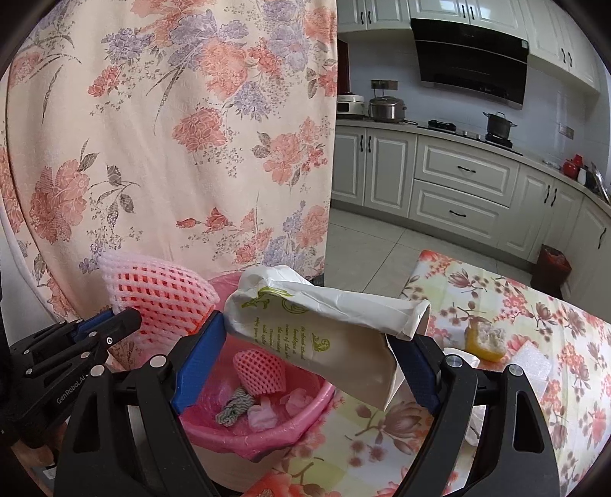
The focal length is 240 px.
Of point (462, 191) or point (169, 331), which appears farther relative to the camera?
point (462, 191)

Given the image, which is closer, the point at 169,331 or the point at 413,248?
the point at 169,331

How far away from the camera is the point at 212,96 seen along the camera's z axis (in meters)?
0.27

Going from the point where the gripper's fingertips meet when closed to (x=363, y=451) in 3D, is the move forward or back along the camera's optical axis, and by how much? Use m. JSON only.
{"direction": "forward", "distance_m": 0.053}

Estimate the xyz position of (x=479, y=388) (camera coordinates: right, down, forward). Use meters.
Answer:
(0.059, 0.047, 0.055)

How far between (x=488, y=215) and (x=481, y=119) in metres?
0.82

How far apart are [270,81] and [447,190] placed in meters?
1.42

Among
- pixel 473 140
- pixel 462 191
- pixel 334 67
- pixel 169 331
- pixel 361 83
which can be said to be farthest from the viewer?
pixel 361 83

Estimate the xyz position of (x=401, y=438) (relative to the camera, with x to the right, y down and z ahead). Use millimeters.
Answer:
(107, 209, 188)

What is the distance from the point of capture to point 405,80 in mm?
1498

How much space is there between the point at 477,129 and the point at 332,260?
5.230 feet

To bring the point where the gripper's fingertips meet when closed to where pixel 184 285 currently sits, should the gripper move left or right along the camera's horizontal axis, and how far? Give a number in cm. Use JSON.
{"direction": "left", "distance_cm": 9.7}

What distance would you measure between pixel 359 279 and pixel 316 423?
3.691 feet

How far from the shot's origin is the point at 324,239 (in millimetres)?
685

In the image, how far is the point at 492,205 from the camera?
117.8 centimetres

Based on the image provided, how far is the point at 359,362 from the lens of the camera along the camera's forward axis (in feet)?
0.32

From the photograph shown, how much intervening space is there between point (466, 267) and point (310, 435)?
42.7 centimetres

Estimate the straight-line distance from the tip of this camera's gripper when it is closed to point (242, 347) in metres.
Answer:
0.30

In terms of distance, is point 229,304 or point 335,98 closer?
point 229,304

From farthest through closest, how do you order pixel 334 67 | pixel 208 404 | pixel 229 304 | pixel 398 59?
pixel 398 59, pixel 334 67, pixel 208 404, pixel 229 304

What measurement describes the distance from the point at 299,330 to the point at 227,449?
158mm

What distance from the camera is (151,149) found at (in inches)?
9.90

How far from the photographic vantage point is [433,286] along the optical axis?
15.03 inches

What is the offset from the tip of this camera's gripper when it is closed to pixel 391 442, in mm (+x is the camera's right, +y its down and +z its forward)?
(93, 175, 57)

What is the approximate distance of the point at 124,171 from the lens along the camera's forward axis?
230 millimetres

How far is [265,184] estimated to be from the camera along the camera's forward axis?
0.45 m

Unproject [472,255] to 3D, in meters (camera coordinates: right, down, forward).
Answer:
(1.186, 0.022, 1.389)
